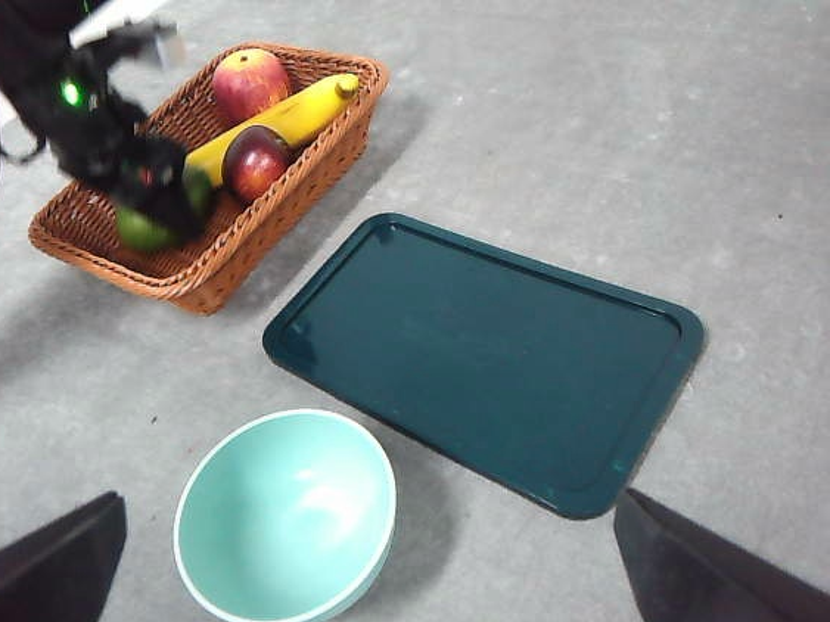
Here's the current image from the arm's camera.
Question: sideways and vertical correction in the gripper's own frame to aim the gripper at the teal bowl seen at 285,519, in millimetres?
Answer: left: 51 mm, down: 165 mm

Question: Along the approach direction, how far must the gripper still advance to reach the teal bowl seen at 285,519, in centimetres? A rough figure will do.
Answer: 23 cm

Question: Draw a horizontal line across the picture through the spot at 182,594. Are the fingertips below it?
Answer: no

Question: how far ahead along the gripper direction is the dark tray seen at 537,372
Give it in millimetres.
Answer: 285 mm

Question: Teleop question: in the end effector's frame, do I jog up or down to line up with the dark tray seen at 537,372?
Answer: down

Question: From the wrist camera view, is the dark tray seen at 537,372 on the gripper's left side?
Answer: no

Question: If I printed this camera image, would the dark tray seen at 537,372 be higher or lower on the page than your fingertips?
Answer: higher

